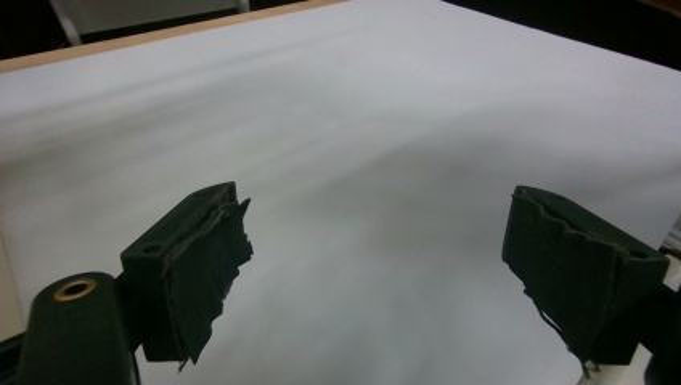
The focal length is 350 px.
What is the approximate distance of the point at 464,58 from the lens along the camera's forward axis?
1.354ft

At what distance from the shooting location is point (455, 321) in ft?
0.574

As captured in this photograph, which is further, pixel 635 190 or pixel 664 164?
pixel 664 164

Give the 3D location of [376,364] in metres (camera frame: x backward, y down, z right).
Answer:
(-0.158, 0.079, 0.016)

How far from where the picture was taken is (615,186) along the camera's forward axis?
254 millimetres

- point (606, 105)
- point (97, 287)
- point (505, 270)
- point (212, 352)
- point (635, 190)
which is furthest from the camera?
point (606, 105)

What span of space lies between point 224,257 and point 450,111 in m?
0.283

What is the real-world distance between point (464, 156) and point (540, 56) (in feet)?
0.831

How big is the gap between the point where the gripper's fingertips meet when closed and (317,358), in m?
0.085

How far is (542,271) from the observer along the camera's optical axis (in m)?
0.082

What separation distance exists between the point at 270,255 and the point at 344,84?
219 millimetres

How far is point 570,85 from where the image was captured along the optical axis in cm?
37.1

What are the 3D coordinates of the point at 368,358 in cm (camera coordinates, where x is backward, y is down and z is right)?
(-16.0, 7.6, 1.3)

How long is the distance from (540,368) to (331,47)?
0.384 metres

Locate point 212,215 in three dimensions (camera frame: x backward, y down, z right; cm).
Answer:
(-8.7, 0.6, -3.2)

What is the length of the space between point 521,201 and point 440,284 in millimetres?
113

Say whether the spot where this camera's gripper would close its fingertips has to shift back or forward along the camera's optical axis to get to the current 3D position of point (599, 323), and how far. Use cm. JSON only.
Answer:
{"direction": "back", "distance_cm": 4.6}

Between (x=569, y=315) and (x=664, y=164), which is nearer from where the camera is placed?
(x=569, y=315)

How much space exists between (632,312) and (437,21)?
53.0cm

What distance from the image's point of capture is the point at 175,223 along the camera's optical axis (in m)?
0.079

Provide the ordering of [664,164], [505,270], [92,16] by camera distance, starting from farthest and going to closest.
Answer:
[92,16]
[664,164]
[505,270]

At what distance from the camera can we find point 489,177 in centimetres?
25.7

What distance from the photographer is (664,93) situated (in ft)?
1.194

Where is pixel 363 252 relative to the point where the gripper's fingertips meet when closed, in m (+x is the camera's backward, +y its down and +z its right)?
(-0.091, 0.028, 0.004)

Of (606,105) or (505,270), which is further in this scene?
(606,105)

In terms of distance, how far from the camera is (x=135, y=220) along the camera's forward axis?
0.216 metres

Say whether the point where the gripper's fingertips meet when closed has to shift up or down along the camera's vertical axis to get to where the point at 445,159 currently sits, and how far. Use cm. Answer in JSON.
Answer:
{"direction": "up", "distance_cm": 3.3}
